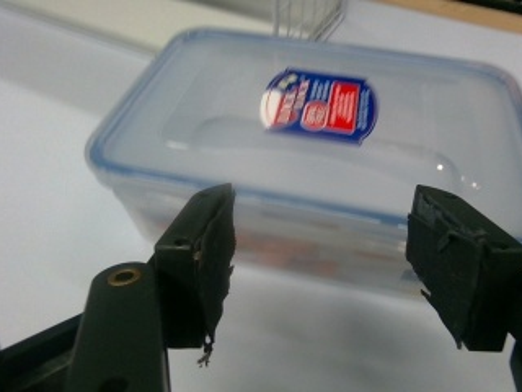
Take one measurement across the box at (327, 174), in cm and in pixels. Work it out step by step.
True size ≈ 12.9 cm
Edge pixels: (315, 274), (344, 46)
Apparent size = √((344 - 315)² + (274 - 46)²) = 230 px
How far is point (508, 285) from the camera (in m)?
0.069
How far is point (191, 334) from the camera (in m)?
0.074
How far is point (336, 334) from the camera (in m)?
0.173
